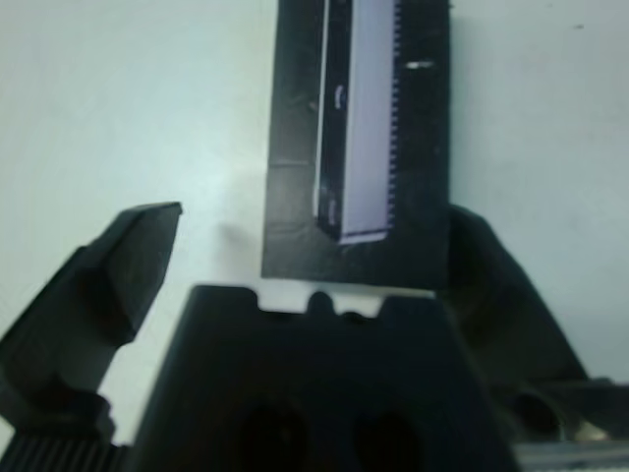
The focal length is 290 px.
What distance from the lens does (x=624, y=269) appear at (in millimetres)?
106

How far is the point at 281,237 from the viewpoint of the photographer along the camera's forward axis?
0.100 m

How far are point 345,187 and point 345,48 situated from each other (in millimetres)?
49

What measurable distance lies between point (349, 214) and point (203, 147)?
81 millimetres

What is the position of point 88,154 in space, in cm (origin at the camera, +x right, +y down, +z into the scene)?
(-10.7, -4.2, 14.6)

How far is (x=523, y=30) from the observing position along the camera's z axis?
0.113 m

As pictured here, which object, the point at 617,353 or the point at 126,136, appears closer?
the point at 617,353

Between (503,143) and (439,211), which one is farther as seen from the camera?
(503,143)

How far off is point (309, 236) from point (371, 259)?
22 millimetres

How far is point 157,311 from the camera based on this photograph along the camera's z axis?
137 millimetres

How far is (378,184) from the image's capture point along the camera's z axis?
0.314 ft

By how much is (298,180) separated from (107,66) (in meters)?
0.127

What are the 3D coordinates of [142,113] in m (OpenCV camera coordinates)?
(-0.077, -0.061, 0.142)

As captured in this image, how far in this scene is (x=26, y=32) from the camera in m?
0.156

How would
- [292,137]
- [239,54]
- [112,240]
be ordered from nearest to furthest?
[112,240] < [292,137] < [239,54]

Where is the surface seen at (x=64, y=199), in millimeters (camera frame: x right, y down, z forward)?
(-121, -20, 148)

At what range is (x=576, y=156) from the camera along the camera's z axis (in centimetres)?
10.9

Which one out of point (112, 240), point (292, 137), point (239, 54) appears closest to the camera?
point (112, 240)

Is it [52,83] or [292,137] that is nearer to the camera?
[292,137]

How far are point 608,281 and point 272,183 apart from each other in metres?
0.132

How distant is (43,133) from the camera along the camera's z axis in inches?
5.97

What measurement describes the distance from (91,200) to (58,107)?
55mm

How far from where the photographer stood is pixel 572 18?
0.362ft
